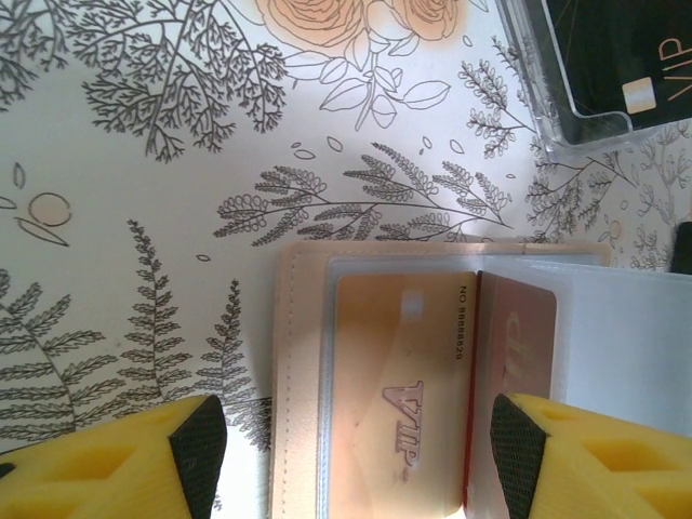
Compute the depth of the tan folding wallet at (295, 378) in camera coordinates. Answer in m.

Roughly 0.117 metres.

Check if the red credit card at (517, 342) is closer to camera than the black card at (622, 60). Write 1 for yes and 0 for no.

1

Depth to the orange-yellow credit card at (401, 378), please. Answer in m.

Roughly 0.129 metres.

